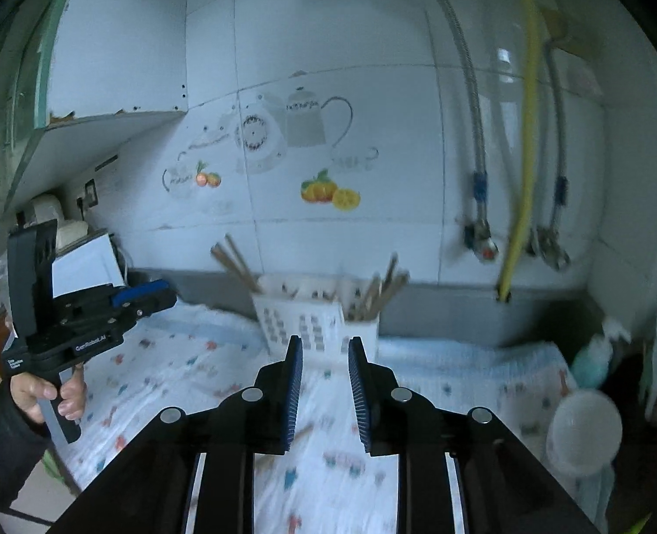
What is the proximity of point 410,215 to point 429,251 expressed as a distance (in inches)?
2.66

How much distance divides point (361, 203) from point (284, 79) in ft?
0.808

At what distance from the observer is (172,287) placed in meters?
0.608

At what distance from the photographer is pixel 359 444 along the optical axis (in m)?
0.292

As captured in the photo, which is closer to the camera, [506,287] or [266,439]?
[266,439]

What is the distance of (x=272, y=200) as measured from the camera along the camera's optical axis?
457 millimetres

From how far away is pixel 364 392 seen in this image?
0.081 m

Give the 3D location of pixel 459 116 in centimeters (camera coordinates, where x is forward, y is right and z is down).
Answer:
(31.8, 19.4, -22.4)

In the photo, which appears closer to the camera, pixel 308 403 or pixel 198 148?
pixel 308 403

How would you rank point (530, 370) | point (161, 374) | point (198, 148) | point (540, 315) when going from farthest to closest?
point (198, 148), point (161, 374), point (540, 315), point (530, 370)

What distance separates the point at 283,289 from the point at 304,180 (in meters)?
0.183

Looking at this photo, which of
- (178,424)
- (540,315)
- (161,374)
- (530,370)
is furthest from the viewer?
(161,374)

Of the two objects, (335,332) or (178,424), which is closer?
(178,424)

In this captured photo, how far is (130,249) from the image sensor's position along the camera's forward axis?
0.633 metres

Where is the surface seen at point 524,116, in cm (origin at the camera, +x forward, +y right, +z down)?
(24.1, 25.6, -19.9)

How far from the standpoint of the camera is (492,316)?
1.319ft

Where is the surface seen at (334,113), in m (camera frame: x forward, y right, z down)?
(0.368, 0.010, -0.237)

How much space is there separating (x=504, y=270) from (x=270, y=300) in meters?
0.384

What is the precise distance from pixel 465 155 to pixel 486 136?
0.157 feet

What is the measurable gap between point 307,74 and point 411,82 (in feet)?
0.532

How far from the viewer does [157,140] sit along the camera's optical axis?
46.2cm

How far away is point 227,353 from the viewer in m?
0.476

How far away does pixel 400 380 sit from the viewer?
0.390 meters
